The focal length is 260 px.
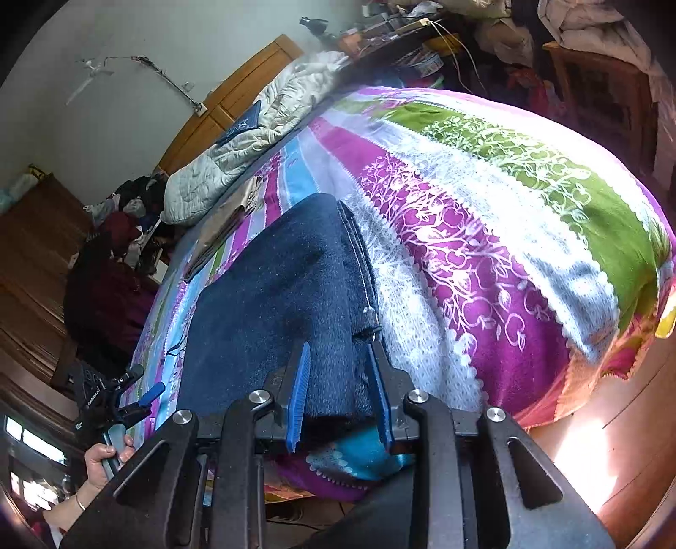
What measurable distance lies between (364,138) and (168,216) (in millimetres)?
1581

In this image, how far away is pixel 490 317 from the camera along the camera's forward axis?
12.8 cm

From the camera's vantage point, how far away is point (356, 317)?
170 mm

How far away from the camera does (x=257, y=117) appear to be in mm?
1216

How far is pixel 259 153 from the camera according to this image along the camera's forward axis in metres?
1.17

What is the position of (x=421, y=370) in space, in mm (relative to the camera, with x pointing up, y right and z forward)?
(-52, 49, 140)

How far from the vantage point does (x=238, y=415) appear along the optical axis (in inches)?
2.74

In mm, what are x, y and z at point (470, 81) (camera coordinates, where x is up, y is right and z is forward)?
(1009, 670, 886)

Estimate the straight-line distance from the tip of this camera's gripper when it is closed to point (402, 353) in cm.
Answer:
4.6

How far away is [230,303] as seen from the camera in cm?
27.5

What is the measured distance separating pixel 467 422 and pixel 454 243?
0.13 meters

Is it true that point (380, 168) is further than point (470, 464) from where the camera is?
Yes

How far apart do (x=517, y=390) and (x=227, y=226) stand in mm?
720

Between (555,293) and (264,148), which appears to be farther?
(264,148)

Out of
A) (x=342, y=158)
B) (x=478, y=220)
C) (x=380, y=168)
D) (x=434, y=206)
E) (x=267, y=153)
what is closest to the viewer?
(x=478, y=220)

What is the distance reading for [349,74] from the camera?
3.162ft

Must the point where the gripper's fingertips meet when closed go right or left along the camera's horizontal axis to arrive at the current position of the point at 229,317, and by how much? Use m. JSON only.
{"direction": "left", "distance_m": 0.117}

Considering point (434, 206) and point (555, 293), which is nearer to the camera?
point (555, 293)

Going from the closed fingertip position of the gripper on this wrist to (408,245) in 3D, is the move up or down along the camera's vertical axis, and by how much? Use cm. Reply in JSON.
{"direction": "up", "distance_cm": 6.5}

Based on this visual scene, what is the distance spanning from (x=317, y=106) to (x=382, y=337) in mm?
1255

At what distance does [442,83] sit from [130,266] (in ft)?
7.52

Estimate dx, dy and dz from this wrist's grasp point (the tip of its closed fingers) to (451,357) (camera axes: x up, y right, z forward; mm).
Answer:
(-6, 63, 3)

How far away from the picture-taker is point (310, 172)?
1.569ft

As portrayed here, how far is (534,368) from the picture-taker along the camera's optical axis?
103mm

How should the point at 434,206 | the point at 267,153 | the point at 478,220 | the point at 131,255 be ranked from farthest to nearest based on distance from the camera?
the point at 131,255 → the point at 267,153 → the point at 434,206 → the point at 478,220

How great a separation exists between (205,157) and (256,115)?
42.3 cm

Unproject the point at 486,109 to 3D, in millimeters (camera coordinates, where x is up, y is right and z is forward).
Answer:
(205, 178, 221)
